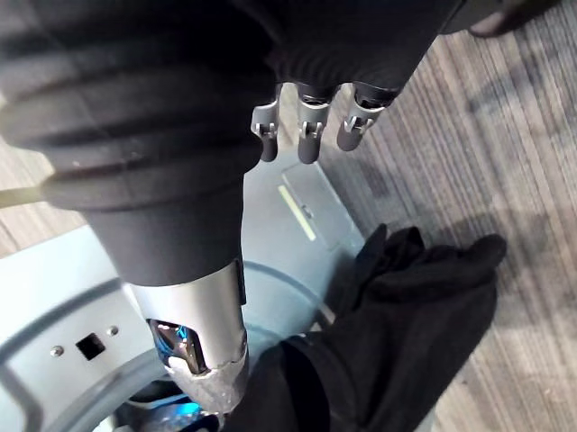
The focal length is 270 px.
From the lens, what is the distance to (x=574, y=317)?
37.1cm

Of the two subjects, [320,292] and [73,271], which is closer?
[73,271]

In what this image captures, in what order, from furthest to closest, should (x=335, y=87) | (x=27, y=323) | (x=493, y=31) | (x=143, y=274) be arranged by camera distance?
(x=493, y=31) → (x=27, y=323) → (x=335, y=87) → (x=143, y=274)

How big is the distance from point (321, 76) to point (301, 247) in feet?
1.030

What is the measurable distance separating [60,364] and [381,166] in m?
0.445

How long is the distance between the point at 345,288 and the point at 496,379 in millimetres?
357

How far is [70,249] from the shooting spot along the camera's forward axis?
0.721 ft

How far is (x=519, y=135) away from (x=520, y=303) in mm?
253

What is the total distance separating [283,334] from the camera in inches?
12.65

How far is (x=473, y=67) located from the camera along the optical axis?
0.320 metres

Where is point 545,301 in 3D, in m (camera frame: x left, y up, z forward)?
(-0.379, -0.110, 0.385)

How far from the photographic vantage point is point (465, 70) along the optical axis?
12.83 inches

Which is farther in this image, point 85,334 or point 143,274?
point 85,334

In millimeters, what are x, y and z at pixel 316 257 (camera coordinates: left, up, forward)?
(-50, -47, 396)

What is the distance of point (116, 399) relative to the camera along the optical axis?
0.209 meters

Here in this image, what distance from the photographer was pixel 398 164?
0.418 metres

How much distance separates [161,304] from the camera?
6.3 centimetres

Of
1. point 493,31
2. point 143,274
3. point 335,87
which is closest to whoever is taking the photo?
point 143,274

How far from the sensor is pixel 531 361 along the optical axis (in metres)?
0.435

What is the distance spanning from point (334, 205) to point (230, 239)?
1.354ft

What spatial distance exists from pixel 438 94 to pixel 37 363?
49.0cm

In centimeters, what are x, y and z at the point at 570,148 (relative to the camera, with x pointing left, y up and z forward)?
(-32.6, 8.9, 30.1)

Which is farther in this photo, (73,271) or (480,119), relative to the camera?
(480,119)
